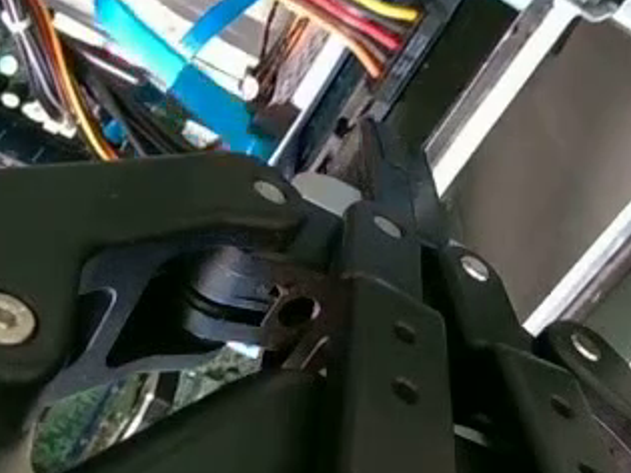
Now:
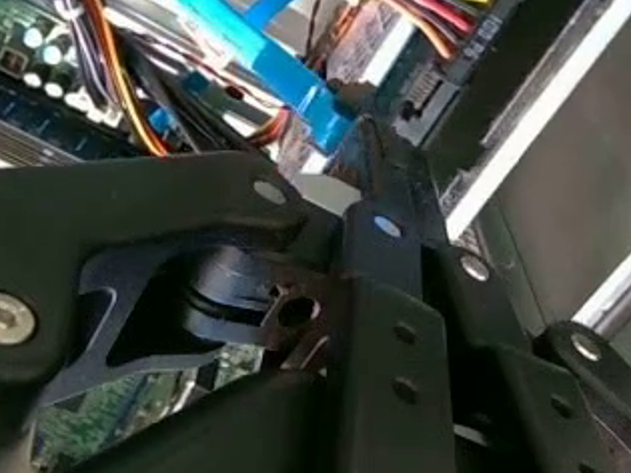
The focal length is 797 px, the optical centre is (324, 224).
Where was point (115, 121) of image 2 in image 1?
[71, 132]
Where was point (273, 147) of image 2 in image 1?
hidden
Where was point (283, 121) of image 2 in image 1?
hidden
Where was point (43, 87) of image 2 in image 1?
out of view
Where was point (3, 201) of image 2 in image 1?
on the gripper
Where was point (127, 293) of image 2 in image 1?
on the gripper
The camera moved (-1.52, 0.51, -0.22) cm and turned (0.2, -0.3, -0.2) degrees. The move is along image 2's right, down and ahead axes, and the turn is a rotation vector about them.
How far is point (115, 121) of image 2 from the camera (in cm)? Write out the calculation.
Match in image 1: (71, 132)
Lens distortion: small
Corrected for the turn = (71, 132) rotated by (-0.2, 0.3, 0.2) degrees = (76, 134)
Disparity in x = 76 - 115 = -39 px
Pixels from centre = 76 - 324 = -248 px
Depth = (focal length · move right - pixels from centre · move ahead) / disparity = (797 · (-1.52) - (-248) · (-0.22)) / (-39) = (-1211.44 - 54.56) / (-39) = -1266 / (-39) = 32.5 cm
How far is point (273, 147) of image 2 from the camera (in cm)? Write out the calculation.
Match in image 1: hidden, so can't triangulate
Depth ≈ 28.8 cm
